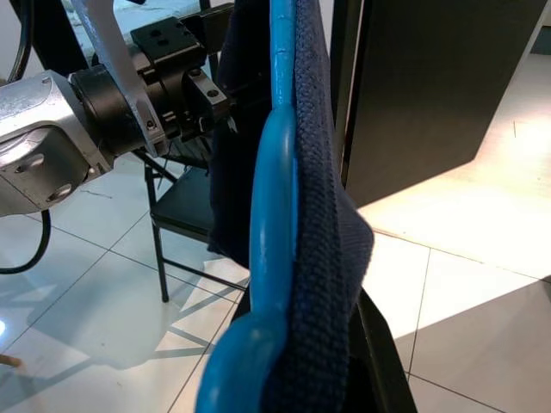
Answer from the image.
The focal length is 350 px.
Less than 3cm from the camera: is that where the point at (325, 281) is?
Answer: nope
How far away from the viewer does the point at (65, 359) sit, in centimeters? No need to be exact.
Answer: 99cm
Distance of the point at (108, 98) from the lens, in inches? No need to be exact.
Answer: 8in
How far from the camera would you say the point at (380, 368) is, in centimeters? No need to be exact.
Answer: 7cm
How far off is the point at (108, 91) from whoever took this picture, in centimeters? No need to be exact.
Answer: 19cm
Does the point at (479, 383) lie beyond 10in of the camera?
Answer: yep
